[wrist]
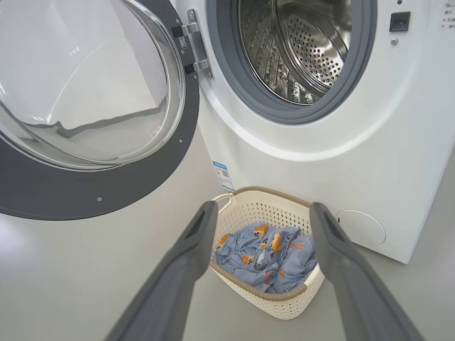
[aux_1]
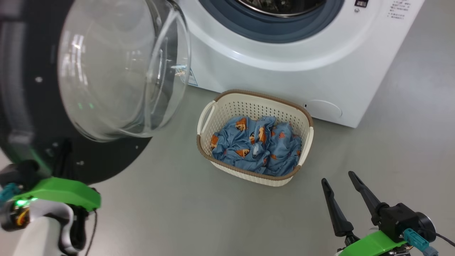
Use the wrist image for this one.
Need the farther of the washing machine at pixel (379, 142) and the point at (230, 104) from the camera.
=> point at (230, 104)
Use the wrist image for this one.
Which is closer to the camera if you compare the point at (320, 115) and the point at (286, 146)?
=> point at (320, 115)
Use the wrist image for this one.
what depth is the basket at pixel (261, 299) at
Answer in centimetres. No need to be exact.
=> 37
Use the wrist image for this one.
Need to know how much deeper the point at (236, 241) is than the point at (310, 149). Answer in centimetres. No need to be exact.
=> 10
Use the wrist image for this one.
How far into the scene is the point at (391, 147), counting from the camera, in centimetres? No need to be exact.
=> 33
